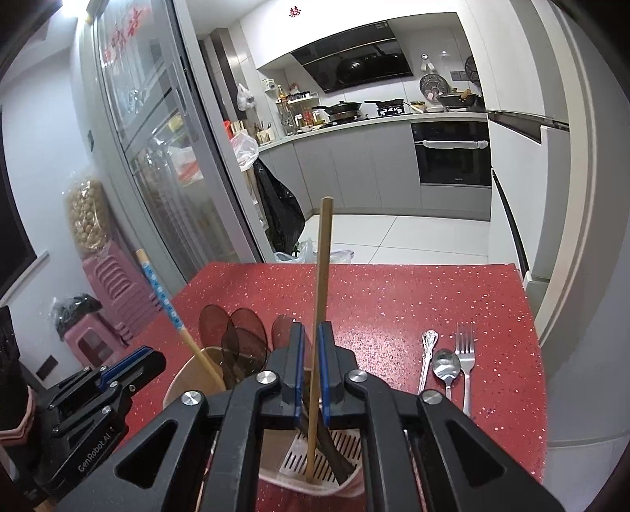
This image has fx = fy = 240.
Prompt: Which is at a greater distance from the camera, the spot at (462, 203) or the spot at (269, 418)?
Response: the spot at (462, 203)

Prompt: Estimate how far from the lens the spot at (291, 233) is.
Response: 95.5 cm

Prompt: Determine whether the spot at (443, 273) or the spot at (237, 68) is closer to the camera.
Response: the spot at (443, 273)

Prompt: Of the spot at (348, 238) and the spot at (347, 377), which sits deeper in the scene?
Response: the spot at (348, 238)

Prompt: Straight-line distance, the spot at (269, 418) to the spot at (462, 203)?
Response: 182.6 cm

